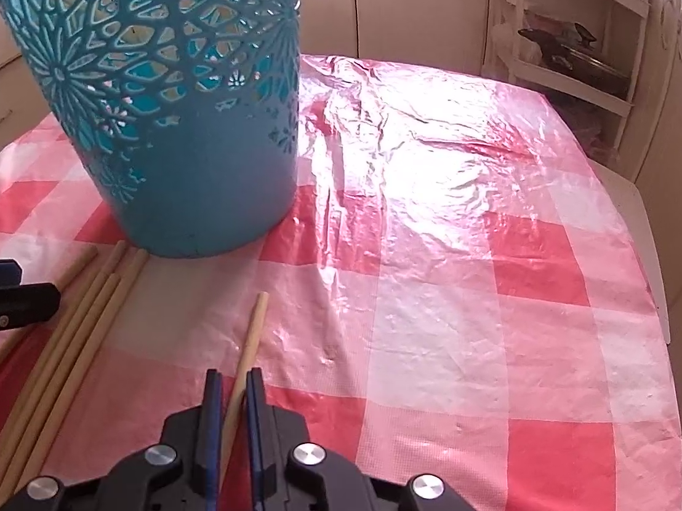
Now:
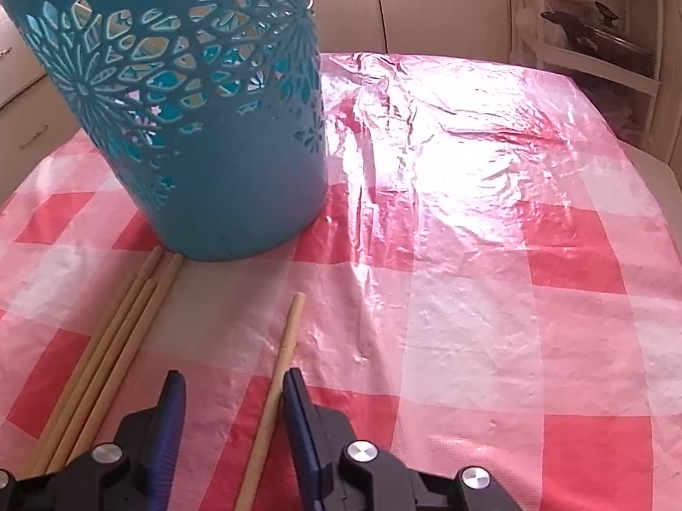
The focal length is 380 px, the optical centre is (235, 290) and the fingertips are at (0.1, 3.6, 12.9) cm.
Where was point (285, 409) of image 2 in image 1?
[246, 409]
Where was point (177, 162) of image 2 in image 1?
[149, 155]
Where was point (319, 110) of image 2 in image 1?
[295, 111]
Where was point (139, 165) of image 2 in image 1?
[109, 156]
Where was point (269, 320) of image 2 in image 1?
[234, 319]
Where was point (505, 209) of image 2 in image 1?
[472, 219]
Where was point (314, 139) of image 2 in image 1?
[288, 140]
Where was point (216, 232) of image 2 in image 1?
[183, 229]
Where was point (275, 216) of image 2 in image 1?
[244, 214]
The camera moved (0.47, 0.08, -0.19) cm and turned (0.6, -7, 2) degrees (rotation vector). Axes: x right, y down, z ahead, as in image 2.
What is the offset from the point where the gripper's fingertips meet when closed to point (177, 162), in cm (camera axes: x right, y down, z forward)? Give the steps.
In image 1: (149, 155)
Lens distortion: too large to triangulate
Estimated depth ~ 13.4 cm
Right of the camera ~ -2.2 cm
Down from the camera ~ -4.7 cm
From the fingertips = (right, down, depth) - fingertips = (-2.2, -4.7, 13.4) - (0.1, 3.6, 12.9) = (-2.3, -8.3, 0.5) cm
Between the fingers? no
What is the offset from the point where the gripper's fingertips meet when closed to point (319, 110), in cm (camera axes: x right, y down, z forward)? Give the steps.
In image 1: (295, 111)
Lens distortion: too large to triangulate
Estimated depth ~ 14.9 cm
Right of the camera ~ 3.6 cm
Down from the camera ~ -7.8 cm
From the fingertips = (right, down, depth) - fingertips = (3.6, -7.8, 14.9) - (0.1, 3.6, 12.9) = (3.5, -11.4, 2.0) cm
Between the fingers? no
